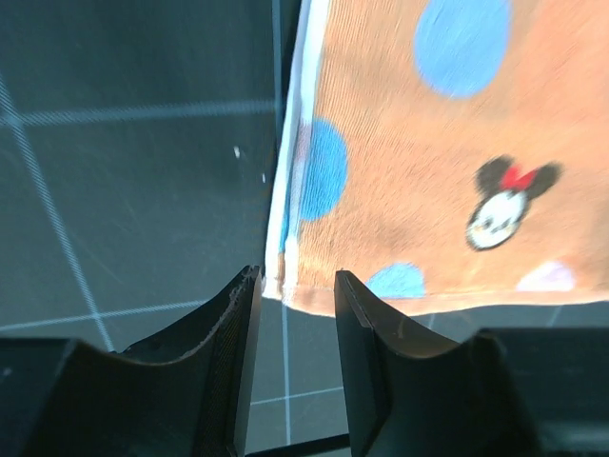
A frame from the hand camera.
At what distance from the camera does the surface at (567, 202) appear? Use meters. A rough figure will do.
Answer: 0.21 meters
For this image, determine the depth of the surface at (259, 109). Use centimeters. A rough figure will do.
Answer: 16 centimeters
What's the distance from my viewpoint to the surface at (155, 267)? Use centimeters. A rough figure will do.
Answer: 19 centimeters
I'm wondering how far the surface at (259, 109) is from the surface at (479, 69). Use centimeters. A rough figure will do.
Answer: 10 centimeters
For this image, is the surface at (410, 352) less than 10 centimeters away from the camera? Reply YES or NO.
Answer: YES
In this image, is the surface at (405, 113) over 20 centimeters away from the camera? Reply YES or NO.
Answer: NO
